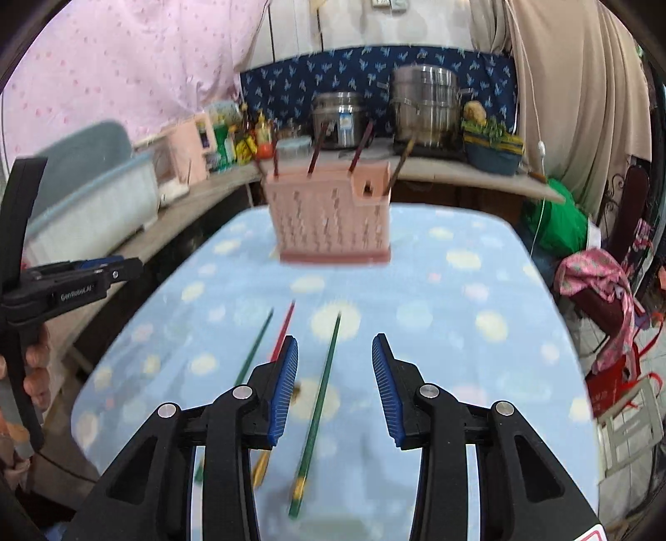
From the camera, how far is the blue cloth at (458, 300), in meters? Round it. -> 0.32 meters.
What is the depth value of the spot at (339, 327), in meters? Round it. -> 0.31 meters.
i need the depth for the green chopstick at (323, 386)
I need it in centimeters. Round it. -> 25 centimeters.
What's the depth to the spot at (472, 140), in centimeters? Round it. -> 69 centimeters.
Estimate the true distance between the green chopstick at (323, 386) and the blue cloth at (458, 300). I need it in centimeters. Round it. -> 21 centimeters.
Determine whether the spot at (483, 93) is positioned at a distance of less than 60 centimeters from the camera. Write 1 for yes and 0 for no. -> 0
